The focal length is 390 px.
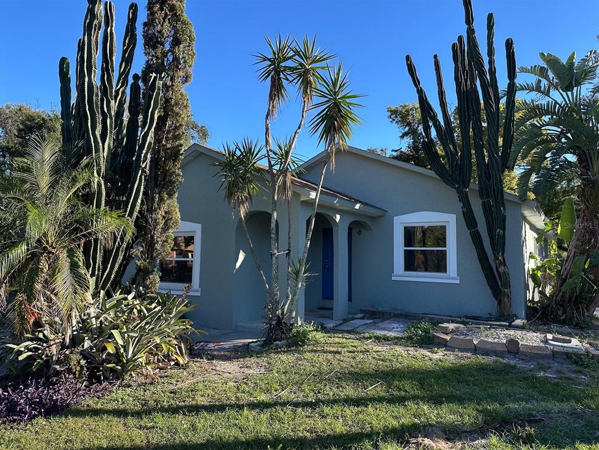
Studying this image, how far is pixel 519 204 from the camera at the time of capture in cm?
960

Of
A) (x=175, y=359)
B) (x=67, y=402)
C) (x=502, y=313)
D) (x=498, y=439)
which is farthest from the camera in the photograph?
(x=502, y=313)

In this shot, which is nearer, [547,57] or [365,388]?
[365,388]

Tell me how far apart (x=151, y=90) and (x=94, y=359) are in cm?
447

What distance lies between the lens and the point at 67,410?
4.50 metres

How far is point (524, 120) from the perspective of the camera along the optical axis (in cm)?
1018

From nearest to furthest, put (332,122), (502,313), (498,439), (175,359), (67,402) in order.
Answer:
(498,439) < (67,402) < (175,359) < (332,122) < (502,313)

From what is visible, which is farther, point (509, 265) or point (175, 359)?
point (509, 265)

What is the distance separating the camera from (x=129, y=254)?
24.2 ft

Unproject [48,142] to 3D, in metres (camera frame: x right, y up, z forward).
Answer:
(-3.71, 1.22, 5.75)

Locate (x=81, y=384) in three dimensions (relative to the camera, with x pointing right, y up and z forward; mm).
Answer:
(-2845, -2082, 5084)

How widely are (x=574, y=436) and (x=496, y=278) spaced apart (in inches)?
241

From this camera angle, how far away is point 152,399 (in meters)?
4.80

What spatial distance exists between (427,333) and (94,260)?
618 centimetres

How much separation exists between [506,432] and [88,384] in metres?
5.04

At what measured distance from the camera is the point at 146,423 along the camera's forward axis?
412 cm

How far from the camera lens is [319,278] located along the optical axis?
1235 centimetres

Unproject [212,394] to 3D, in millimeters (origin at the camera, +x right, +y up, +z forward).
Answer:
(-1096, -2138, 4913)

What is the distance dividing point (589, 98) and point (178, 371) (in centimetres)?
1075

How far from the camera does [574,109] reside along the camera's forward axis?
31.0 feet

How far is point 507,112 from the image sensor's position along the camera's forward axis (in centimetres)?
945

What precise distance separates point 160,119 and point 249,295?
184 inches
